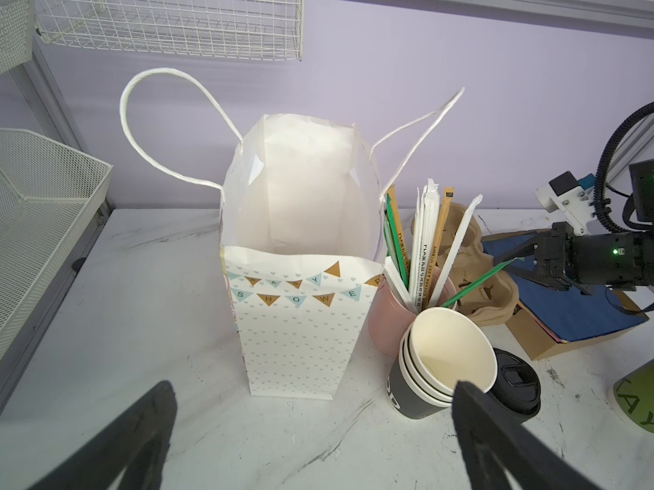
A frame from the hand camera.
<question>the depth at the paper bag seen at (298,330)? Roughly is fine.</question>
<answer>248 mm</answer>
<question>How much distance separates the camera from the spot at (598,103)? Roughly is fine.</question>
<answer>591 mm</answer>
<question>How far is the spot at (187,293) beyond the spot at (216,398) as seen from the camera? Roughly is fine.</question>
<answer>93 mm</answer>
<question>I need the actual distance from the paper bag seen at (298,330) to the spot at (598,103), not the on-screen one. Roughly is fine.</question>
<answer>772 mm</answer>
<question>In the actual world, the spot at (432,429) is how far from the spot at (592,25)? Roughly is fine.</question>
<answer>678 mm</answer>
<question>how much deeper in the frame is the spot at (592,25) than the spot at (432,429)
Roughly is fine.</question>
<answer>117 mm</answer>
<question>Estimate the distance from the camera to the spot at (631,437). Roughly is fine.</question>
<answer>398 mm</answer>
